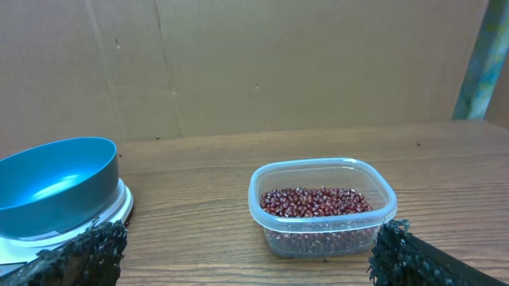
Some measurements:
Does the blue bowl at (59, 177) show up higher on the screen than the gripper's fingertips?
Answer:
Yes.
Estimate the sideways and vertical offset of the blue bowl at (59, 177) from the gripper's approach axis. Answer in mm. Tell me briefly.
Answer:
Shift 299 millimetres to the left and 143 millimetres down.
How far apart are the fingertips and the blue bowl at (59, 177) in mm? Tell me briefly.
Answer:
About 422 millimetres straight-line.
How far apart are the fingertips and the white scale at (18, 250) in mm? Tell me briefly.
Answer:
About 362 millimetres straight-line.
